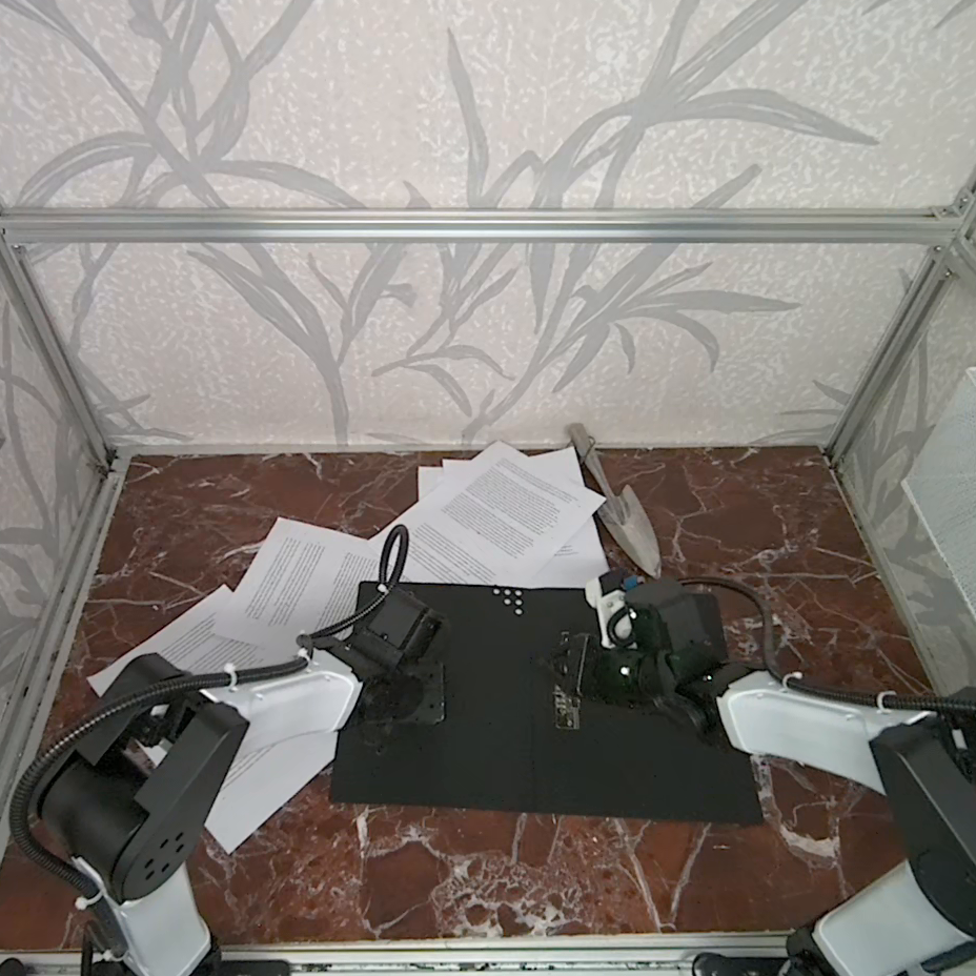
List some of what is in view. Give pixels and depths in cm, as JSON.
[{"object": "metal garden trowel", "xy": [621, 507], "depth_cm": 116.1}]
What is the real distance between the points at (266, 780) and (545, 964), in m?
0.362
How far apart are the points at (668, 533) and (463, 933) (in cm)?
61.2
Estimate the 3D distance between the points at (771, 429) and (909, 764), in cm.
89.0
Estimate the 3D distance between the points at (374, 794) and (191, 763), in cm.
45.1
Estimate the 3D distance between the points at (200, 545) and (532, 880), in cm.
63.5
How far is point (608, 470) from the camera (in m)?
1.196
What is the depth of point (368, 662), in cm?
72.8
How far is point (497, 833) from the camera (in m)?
0.864
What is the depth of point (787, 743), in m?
0.615
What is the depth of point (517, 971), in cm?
78.5
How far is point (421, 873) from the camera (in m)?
0.838
